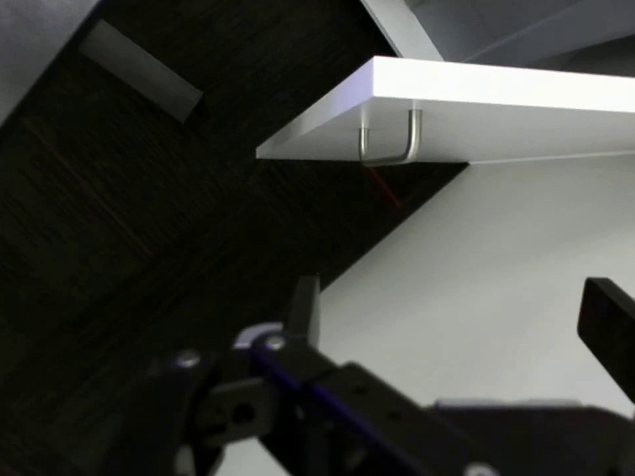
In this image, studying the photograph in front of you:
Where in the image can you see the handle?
[415, 135]

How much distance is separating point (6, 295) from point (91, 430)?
1.190 feet

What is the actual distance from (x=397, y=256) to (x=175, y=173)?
535mm

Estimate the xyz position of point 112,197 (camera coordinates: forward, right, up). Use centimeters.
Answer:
(110.2, -44.4, 8.9)

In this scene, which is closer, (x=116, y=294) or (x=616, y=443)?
(x=616, y=443)

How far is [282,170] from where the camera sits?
118.0cm

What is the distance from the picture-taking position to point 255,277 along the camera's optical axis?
120.3 cm

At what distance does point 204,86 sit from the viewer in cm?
111.4

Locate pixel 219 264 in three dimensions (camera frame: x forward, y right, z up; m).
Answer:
(1.178, -0.231, -0.062)

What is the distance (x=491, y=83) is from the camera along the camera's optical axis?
0.248m

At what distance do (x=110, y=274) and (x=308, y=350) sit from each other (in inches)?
43.83

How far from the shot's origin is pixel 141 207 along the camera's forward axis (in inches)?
44.02

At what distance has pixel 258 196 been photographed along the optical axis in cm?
117.6

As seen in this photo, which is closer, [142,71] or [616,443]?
[616,443]

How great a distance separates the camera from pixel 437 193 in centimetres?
123.4

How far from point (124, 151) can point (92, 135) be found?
68 millimetres

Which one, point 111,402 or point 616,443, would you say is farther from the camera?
point 111,402

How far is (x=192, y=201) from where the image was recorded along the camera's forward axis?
3.746 ft
